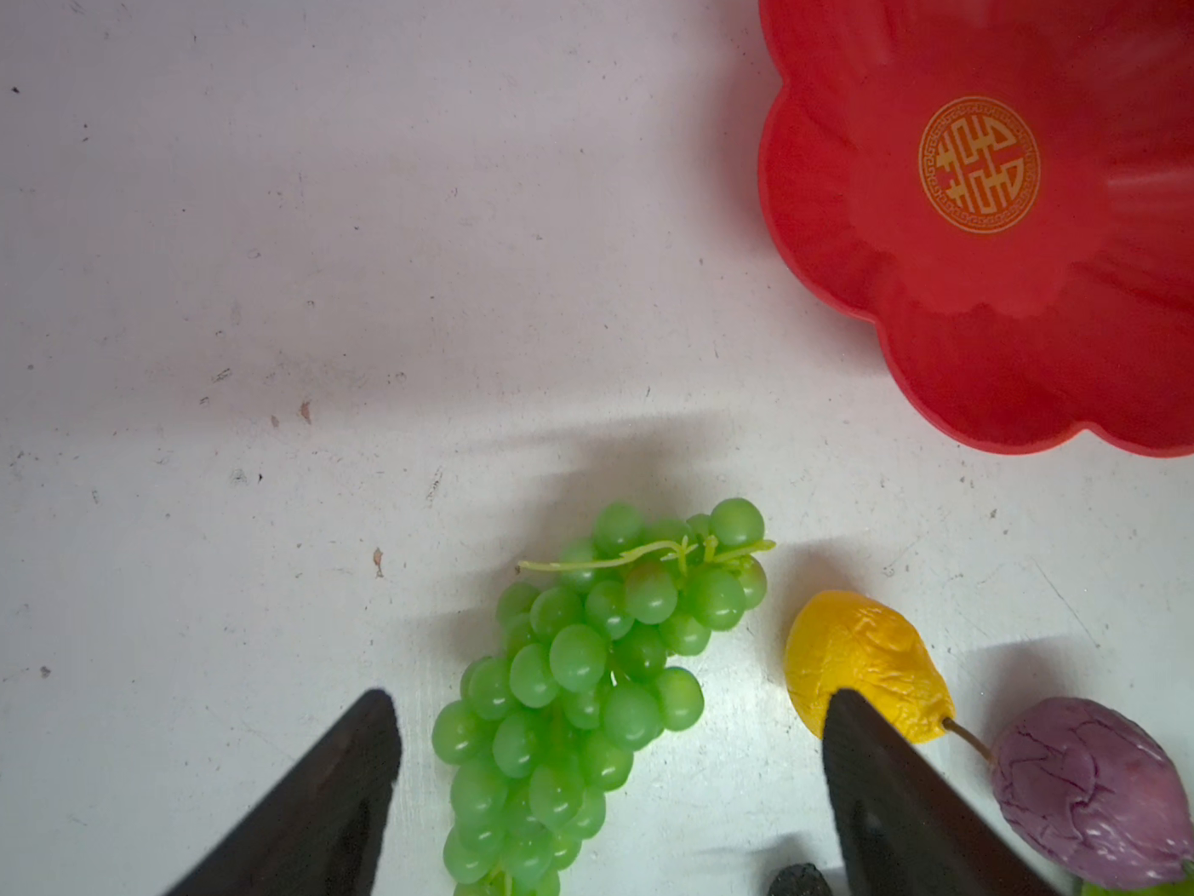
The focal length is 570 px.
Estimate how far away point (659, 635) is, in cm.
19.5
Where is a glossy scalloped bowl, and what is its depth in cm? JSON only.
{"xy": [1060, 185], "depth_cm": 26.6}
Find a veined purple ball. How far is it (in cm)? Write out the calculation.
Position in the image: (1089, 788)
Opposite edges: (1056, 861), (1140, 728)
Apparent size = √((1140 − 1056)² + (861 − 728)²) = 157 px
Real size ≈ 5.7 cm
Distance = focal length × real size / apparent size = 570 × 5.7 / 157 = 20.7 cm
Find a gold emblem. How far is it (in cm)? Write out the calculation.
Position in the image: (975, 160)
Opposite edges: (979, 96), (979, 232)
Apparent size = 232 − 96 = 136 px
Real size ≈ 5.9 cm
Distance = focal length × real size / apparent size = 570 × 5.9 / 136 = 24.7 cm
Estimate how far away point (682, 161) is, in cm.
25.1
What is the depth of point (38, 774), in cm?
21.8
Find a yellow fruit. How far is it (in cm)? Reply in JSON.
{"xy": [856, 646], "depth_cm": 20.7}
